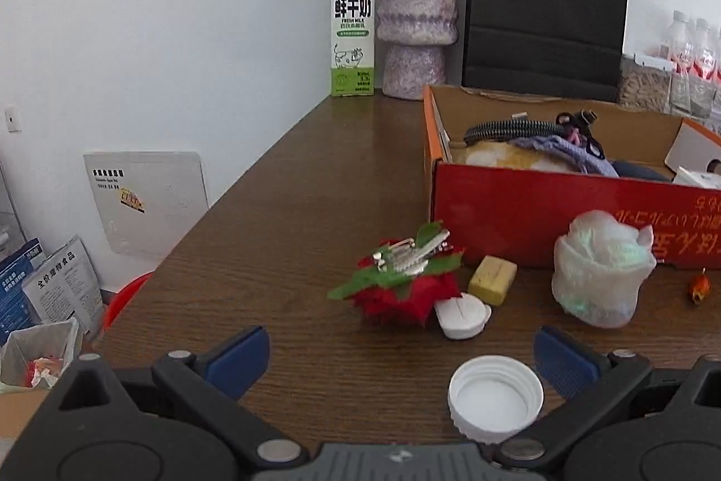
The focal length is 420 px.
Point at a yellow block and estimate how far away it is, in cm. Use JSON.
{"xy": [492, 279], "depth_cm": 23.9}
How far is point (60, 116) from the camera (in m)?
0.854
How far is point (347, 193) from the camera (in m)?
0.361
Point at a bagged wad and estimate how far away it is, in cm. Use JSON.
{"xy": [600, 268], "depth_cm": 19.4}
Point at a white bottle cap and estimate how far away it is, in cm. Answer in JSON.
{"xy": [495, 397], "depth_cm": 16.6}
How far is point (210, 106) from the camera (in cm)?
81.5
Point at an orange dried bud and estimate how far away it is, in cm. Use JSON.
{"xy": [700, 287], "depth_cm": 23.1}
